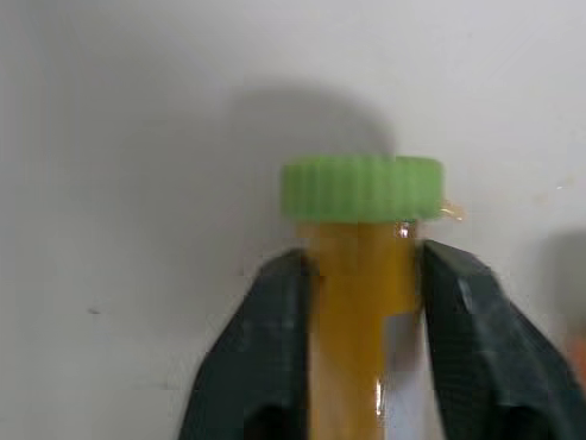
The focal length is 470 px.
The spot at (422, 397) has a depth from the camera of 104 mm.
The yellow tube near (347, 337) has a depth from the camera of 96 mm.
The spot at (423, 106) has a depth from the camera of 107 mm.
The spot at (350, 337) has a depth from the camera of 96 mm.
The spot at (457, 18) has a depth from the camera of 107 mm.
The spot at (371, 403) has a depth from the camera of 98 mm.
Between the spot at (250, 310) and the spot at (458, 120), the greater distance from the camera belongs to the spot at (458, 120).
